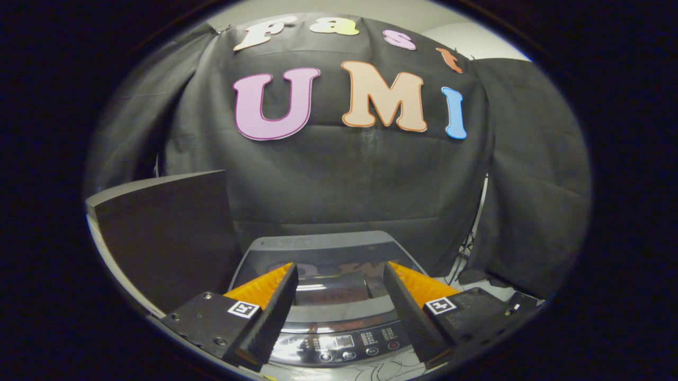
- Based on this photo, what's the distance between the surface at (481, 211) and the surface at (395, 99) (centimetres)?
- 93.8 cm
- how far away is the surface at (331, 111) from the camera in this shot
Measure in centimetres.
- 49.9 cm
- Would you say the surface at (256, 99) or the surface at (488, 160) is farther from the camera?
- the surface at (488, 160)
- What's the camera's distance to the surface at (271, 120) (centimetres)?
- 47.6 cm
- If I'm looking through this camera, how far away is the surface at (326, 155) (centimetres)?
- 53.7 cm
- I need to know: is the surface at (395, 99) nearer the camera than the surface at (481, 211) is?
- yep
